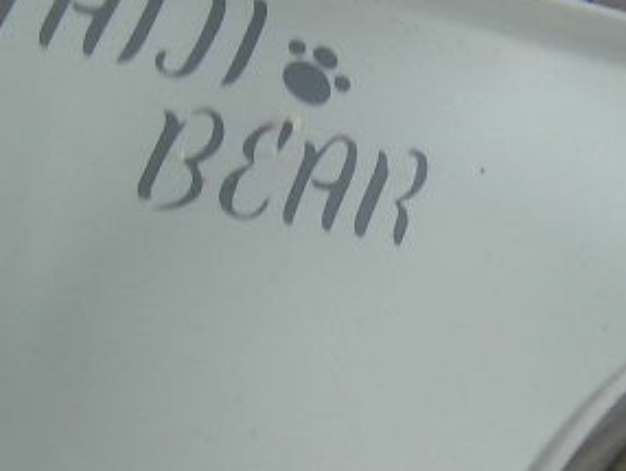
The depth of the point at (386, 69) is 31cm.
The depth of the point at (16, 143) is 27cm.
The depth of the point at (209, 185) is 29cm.
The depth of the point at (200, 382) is 27cm.
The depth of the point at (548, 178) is 32cm.
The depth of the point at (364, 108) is 31cm.
